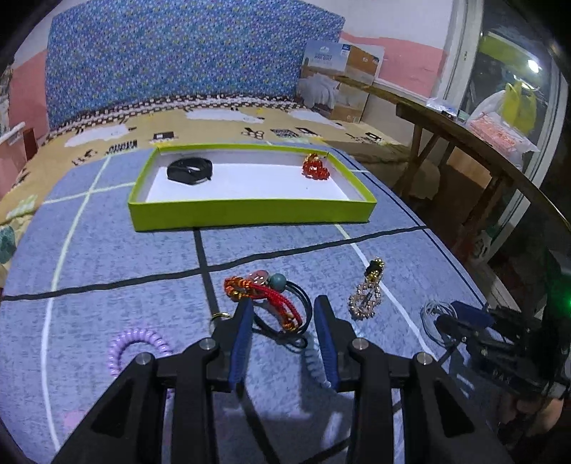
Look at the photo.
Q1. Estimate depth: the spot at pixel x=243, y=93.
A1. 1.15 m

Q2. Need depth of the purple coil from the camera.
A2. 0.11 m

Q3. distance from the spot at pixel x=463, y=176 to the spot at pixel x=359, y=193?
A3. 1.12 m

